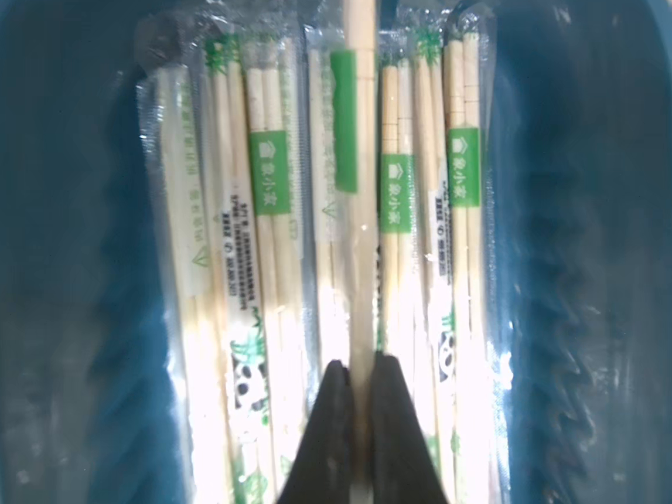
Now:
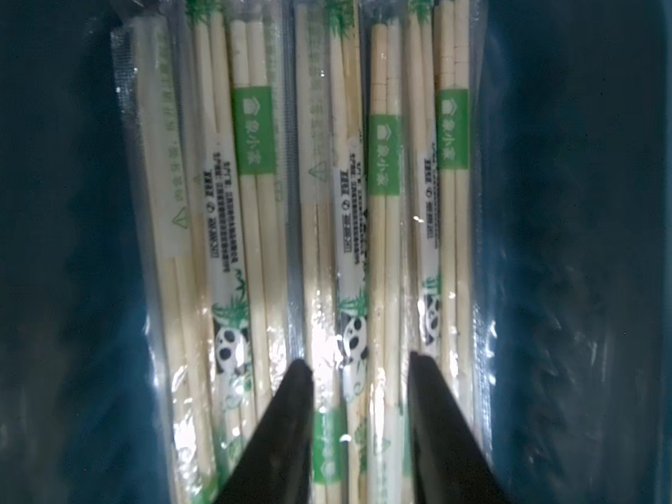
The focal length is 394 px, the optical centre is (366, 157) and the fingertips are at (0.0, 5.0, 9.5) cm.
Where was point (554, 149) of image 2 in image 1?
[566, 186]
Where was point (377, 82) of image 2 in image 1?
[388, 123]
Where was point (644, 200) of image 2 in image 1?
[656, 241]
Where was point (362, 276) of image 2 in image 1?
[376, 313]
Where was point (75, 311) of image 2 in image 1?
[103, 349]
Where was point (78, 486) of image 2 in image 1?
out of view
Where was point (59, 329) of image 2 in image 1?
[89, 364]
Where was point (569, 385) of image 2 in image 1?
[589, 428]
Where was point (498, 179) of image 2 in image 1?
[511, 215]
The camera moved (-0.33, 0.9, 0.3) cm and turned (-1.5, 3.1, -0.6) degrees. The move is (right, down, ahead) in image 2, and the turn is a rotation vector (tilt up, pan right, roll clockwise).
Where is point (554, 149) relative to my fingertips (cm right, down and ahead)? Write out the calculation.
Same point in image 1: (566, 186)
Lens distortion: small
Corrected for the turn = (566, 186) rotated by (1.5, -3.1, 0.6) degrees = (539, 177)
Shift in y = 177 - 149 = 28 px
Pixels from centre = 177 - 157 = 20 px
Depth = (focal length * move down - pixels from centre * move ahead) / shift = (394 * 0.9 - 20 * 0.3) / 28 = (354.6 - 6) / 28 = 348.6 / 28 = 12.5 cm
Right of the camera = (x - centre x) * depth / focal length = (554 - 366) * 12.5 / 394 = 6.0 cm
Down from the camera = (y - centre y) * depth / focal length = (149 - 157) * 12.5 / 394 = -0.3 cm
From the fingertips = (right, down, depth) - fingertips = (6.0, -0.3, 12.5) - (0.0, 5.0, 9.5) = (6.0, -5.3, 3.0) cm
Between the fingers? no
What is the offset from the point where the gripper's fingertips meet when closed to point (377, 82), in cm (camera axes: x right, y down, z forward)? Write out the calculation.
Same point in image 1: (388, 123)
Lens distortion: small, but non-square pixels can throw off triangulation
Depth: about 12.7 cm
Right of the camera = (x - centre x) * depth / focal length = (377 - 366) * 12.7 / 394 = 0.4 cm
Down from the camera = (y - centre y) * depth / focal length = (82 - 157) * 12.7 / 394 = -2.4 cm
From the fingertips = (right, down, depth) - fingertips = (0.4, -2.4, 12.7) - (0.0, 5.0, 9.5) = (0.4, -7.4, 3.2) cm
Between the fingers? no
